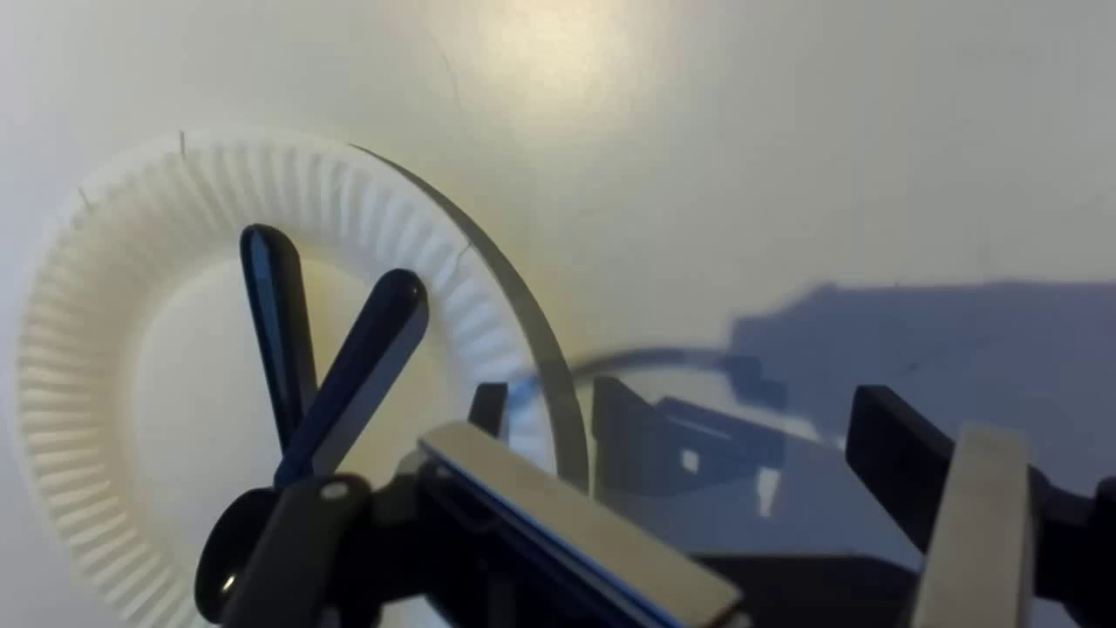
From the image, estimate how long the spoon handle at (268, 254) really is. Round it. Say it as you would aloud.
seven centimetres
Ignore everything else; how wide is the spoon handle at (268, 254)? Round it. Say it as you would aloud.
two centimetres
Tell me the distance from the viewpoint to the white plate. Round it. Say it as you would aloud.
twenty-six centimetres
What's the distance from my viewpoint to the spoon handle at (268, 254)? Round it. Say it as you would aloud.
twenty-two centimetres
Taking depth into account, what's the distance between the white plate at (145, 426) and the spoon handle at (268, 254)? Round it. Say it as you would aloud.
ten centimetres
